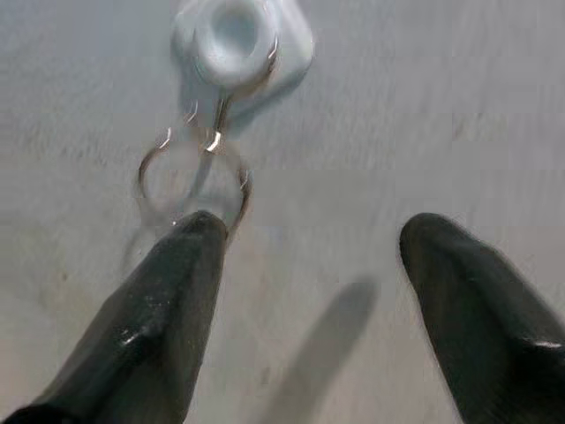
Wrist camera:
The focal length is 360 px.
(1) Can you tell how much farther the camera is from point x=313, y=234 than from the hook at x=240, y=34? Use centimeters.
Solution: About 2.2cm.
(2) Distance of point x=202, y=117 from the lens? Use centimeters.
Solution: About 12.7cm.
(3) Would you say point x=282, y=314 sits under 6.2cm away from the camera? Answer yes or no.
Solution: No.
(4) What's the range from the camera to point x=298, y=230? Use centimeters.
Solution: About 13.1cm.
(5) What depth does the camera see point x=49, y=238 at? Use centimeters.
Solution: About 16.3cm.
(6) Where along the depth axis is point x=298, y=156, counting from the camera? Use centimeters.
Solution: About 12.4cm.
